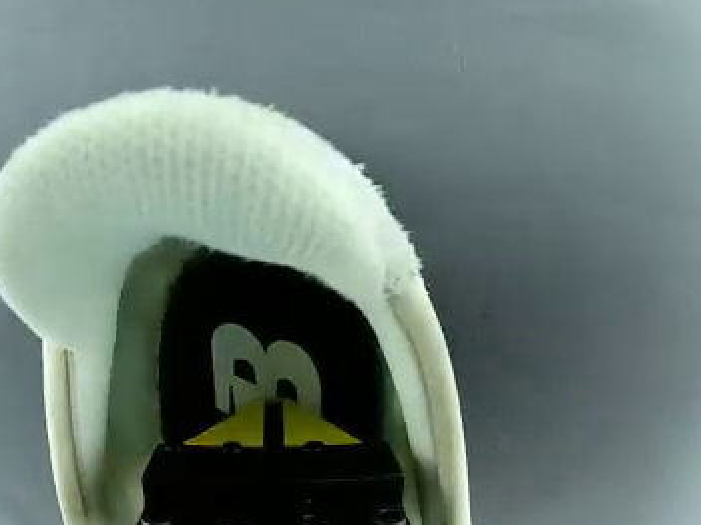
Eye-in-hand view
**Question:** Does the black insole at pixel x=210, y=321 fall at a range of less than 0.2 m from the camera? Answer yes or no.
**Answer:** yes

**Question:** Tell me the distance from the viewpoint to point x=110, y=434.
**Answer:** 0.075 m

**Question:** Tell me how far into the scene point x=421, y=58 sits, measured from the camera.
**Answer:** 0.152 m

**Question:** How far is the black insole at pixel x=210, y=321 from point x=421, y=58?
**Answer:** 0.125 m

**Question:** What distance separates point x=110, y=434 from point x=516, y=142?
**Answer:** 0.165 m

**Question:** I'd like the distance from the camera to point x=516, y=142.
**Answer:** 0.154 m

